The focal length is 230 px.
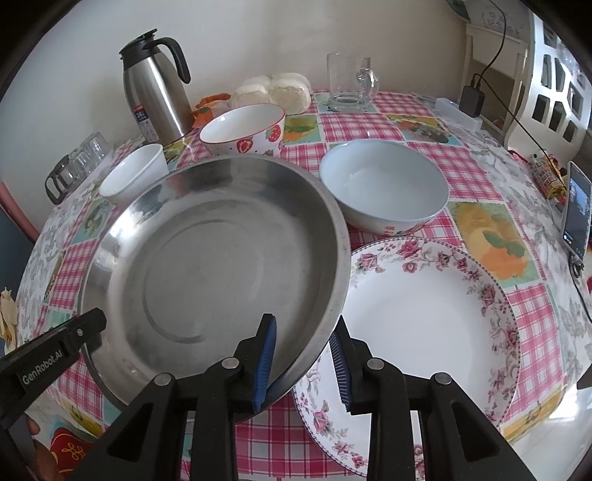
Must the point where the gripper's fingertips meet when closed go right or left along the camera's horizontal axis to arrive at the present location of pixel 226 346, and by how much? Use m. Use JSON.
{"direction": "left", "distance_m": 0.050}

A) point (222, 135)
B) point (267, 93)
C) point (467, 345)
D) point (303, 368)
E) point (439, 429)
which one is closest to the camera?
point (439, 429)

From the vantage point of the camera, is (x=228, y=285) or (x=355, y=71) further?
(x=355, y=71)

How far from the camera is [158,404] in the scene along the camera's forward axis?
52mm

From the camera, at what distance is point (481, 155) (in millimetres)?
271

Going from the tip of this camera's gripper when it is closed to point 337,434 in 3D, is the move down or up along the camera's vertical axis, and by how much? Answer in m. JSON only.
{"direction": "down", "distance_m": 0.074}

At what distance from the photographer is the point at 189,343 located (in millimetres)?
142

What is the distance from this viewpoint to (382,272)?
17.4cm

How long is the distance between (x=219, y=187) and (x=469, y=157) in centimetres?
37.6

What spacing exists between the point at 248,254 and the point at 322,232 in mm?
62

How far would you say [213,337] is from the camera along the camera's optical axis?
0.469ft

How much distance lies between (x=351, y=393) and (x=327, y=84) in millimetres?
651

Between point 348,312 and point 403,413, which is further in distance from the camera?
point 348,312

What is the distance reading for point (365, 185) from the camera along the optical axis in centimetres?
20.1

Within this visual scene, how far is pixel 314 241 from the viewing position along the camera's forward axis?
163 mm

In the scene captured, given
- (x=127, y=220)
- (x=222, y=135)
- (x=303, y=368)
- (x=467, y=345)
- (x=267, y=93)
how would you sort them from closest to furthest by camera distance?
(x=303, y=368), (x=467, y=345), (x=127, y=220), (x=222, y=135), (x=267, y=93)

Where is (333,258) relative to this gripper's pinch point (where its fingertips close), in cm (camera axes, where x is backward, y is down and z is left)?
(-0.5, -3.8, -1.9)

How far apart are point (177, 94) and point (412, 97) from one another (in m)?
0.55

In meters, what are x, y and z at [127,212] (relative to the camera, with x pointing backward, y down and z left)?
(-0.184, -0.050, 0.180)

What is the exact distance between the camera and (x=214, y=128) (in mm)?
262

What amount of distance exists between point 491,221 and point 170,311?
0.35m

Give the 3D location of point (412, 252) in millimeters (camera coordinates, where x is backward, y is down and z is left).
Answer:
(-170, -7, -92)

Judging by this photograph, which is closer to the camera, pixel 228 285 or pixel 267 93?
pixel 228 285

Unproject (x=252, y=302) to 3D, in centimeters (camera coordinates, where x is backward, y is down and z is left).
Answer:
(-15.5, 2.9, 3.3)

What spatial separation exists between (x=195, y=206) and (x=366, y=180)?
0.565 feet

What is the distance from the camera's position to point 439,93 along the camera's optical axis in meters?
0.44

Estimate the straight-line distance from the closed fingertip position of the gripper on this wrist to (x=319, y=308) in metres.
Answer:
0.01
